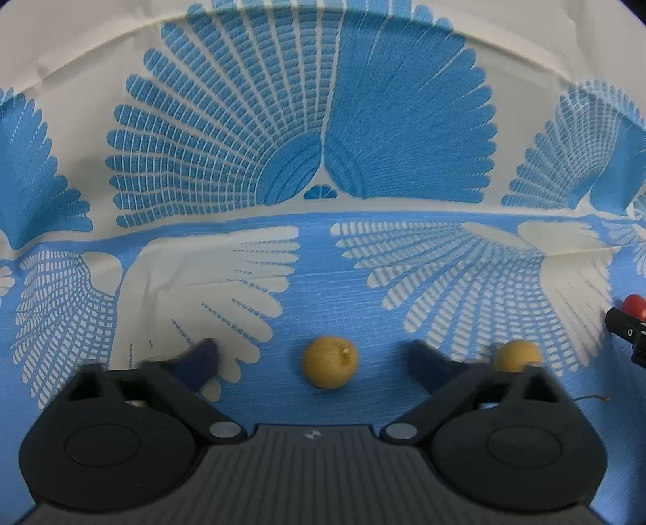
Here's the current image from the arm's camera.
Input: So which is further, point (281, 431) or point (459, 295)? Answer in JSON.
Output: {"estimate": "point (459, 295)"}
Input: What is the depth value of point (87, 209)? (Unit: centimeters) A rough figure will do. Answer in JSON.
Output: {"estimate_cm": 16}
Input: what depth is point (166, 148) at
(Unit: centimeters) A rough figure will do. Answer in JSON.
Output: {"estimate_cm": 15}
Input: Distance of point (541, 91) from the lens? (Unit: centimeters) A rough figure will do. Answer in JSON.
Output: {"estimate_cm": 15}
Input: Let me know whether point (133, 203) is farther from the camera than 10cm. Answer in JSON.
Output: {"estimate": true}
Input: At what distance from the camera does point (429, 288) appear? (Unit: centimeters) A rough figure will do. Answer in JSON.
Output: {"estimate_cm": 17}
